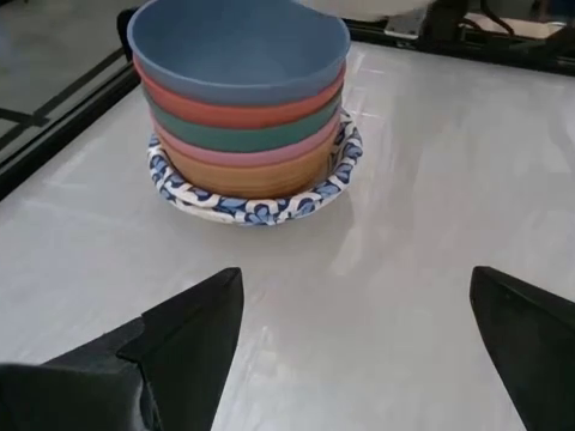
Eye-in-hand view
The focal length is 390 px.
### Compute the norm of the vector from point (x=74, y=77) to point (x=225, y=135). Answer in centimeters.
Somewhere around 263.2 centimeters.

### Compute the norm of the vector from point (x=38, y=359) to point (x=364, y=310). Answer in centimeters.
Somewhere around 23.4 centimeters.

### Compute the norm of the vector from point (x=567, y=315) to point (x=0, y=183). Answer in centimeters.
Somewhere around 46.0 centimeters.

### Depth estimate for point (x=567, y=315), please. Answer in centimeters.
Roughly 6.9 centimeters from the viewpoint.

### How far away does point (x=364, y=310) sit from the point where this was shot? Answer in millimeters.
Estimated at 294 millimeters.

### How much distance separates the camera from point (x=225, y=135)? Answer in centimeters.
26.8 centimeters, roughly.

